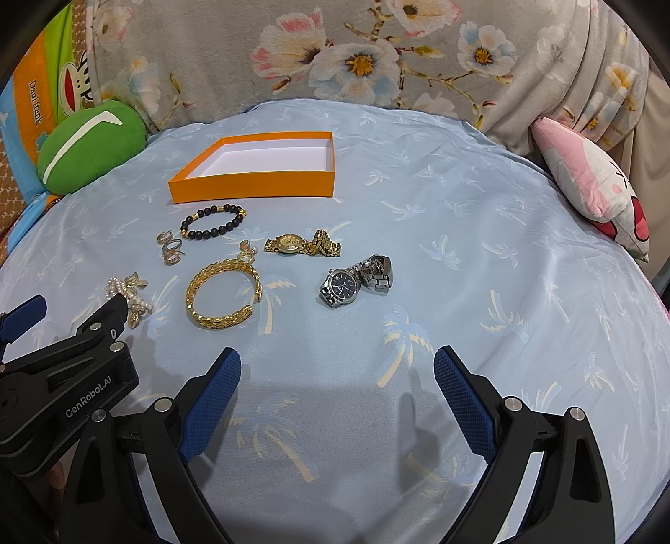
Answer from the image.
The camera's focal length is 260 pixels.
**Let me know the depth of point [215, 116]. (Unit: centimetres) Round it. Answer in a sentence.**
Point [215, 116] appears at a camera distance of 54cm.

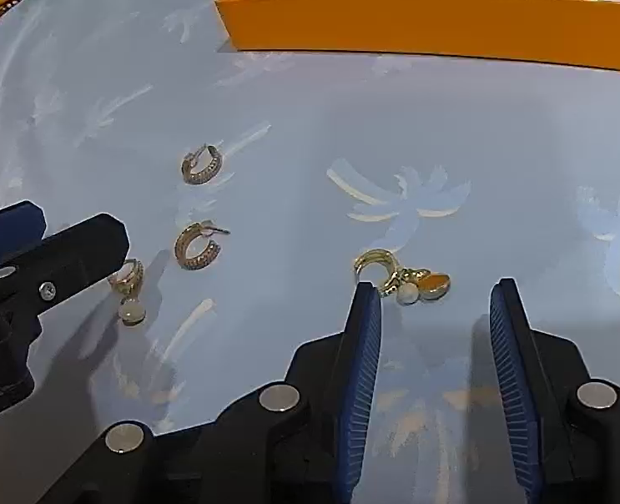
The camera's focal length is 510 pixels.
**Let me know the depth of point [440, 325]. (Unit: centimetres) Round it. Answer in a sentence.**
Point [440, 325] appears at a camera distance of 14cm.

